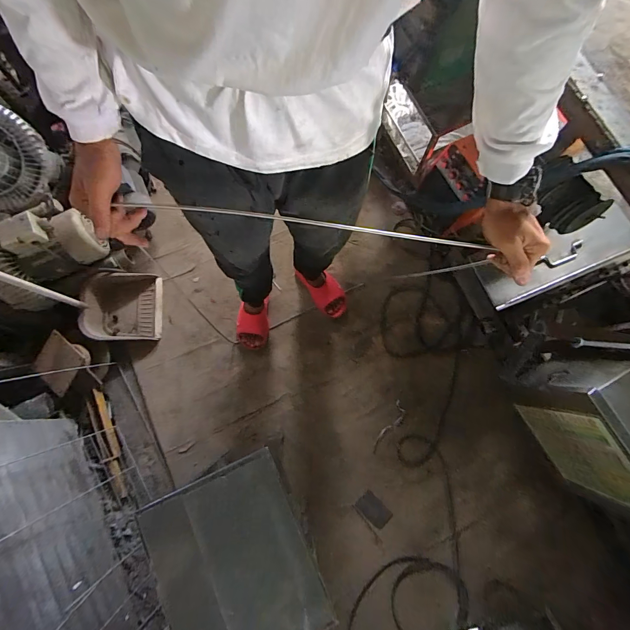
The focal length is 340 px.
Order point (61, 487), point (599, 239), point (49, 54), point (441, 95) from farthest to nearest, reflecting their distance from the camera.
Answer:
point (599, 239), point (441, 95), point (61, 487), point (49, 54)

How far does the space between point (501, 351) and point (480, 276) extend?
1.011 ft

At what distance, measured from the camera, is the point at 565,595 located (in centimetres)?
130.0

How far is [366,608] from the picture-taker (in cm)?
114.0

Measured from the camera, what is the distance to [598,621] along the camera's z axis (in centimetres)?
122.4

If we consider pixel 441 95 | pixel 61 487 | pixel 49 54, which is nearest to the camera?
pixel 49 54

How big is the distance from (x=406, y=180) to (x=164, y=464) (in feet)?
4.595

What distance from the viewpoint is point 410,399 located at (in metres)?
1.243

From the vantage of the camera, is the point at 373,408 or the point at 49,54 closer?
the point at 49,54

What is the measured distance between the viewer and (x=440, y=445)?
1.215 metres

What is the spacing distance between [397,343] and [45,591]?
3.853 ft

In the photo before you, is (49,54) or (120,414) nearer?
(49,54)

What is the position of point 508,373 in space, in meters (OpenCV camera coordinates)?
(0.692, 0.211, 1.208)

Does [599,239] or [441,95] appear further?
[599,239]

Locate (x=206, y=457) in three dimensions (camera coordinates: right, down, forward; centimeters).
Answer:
(-37.2, 48.8, 115.5)

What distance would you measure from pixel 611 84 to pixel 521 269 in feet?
1.639

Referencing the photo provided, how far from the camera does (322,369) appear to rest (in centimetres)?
125.6

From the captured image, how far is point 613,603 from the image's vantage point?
1215mm

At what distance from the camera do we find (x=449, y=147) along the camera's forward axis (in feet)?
3.457

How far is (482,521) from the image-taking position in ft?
3.939

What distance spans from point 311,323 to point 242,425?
44.2cm

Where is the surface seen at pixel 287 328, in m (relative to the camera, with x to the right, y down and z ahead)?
(-0.106, 0.052, 1.289)

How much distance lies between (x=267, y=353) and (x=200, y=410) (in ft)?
1.021
